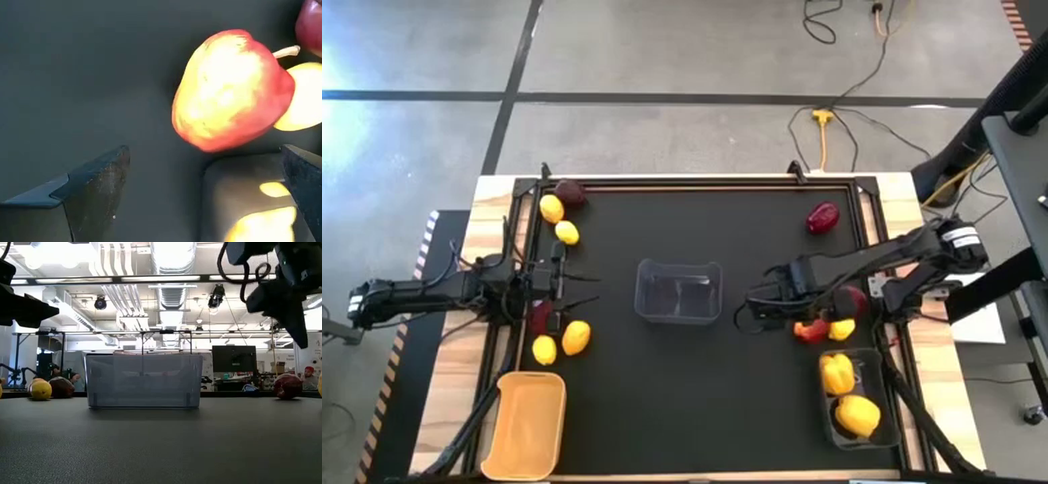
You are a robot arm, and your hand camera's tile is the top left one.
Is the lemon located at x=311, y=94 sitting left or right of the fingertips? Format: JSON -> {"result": "right"}
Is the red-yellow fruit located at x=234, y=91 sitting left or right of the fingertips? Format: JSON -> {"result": "right"}
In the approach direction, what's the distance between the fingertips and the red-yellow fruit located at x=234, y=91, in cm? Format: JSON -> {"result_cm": 4.1}
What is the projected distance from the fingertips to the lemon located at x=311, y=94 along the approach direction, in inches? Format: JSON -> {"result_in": 3.5}
